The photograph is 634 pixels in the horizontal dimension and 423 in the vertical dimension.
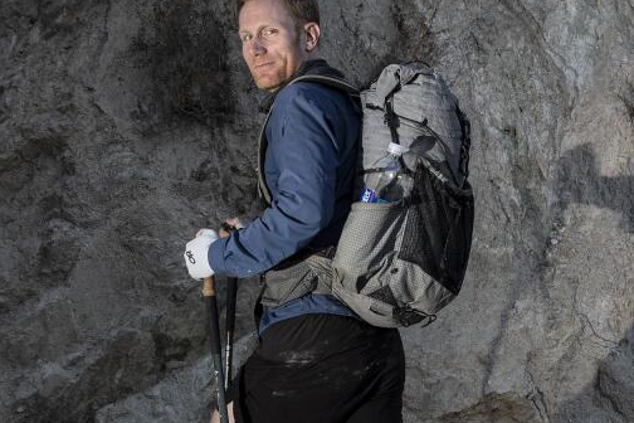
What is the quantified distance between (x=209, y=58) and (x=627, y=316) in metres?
2.38

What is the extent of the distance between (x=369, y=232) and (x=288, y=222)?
25cm

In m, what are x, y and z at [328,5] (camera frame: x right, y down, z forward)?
(0.07, -1.03, 5.90)

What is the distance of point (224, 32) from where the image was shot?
226 inches

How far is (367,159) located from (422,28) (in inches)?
94.9

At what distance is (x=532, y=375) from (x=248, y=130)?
1.81m

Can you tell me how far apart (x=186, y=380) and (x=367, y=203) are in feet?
7.43

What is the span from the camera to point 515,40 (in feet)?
19.4

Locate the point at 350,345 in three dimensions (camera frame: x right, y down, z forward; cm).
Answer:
(11, 43, 372)

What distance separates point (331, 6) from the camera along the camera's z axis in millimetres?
5899

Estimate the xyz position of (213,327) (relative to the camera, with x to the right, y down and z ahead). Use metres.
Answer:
(-0.36, 0.41, 4.03)

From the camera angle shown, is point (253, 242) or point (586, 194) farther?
point (586, 194)

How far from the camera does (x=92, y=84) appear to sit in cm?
568

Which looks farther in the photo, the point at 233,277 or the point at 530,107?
the point at 530,107

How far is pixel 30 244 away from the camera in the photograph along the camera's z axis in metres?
5.59

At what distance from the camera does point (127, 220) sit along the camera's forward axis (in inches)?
220

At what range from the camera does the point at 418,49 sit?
19.1ft

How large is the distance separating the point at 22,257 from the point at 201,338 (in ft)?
2.98

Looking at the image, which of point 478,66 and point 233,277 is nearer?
point 233,277

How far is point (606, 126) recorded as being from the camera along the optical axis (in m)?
5.80

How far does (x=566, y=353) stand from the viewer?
213 inches
